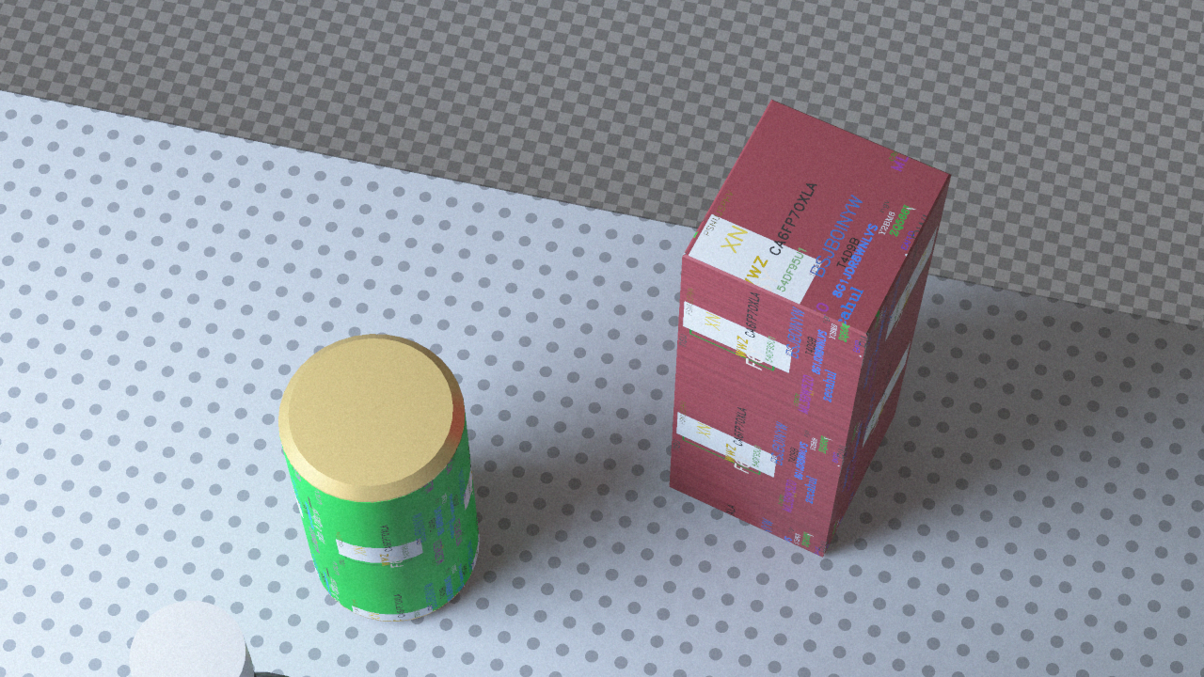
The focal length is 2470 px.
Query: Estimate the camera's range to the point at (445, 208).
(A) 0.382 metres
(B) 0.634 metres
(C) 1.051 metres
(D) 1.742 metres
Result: (C)
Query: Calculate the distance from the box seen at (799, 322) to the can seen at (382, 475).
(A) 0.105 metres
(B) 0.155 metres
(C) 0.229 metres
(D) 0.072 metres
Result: (B)
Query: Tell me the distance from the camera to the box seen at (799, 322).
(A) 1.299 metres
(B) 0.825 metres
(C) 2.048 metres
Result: (B)
